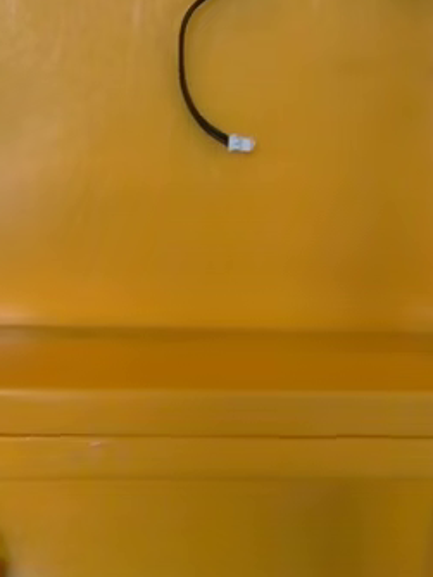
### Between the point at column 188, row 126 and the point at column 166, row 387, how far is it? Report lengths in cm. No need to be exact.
10

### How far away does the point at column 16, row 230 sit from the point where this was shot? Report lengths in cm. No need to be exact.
25

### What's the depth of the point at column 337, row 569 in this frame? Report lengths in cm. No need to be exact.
30

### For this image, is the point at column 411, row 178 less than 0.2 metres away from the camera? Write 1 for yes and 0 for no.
0

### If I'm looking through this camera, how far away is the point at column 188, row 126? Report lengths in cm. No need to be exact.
26

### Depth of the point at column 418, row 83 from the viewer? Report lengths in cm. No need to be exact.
27

